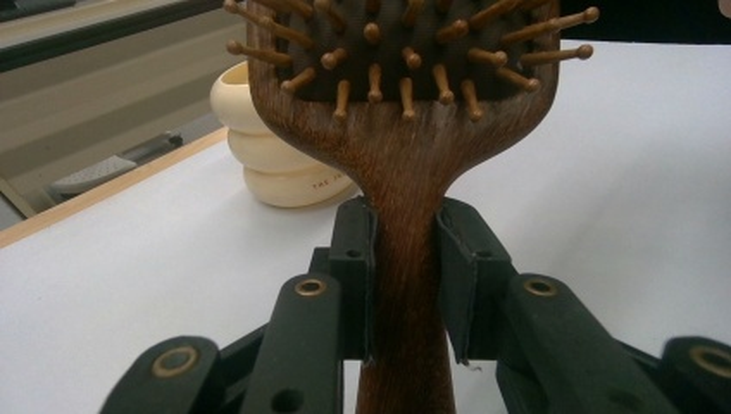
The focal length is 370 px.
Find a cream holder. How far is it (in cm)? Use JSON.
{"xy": [290, 180], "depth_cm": 27.2}
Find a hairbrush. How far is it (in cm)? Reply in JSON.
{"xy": [404, 85], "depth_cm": 7.8}
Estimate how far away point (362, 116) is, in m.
0.08
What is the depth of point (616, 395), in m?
0.04
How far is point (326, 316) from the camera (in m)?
0.06
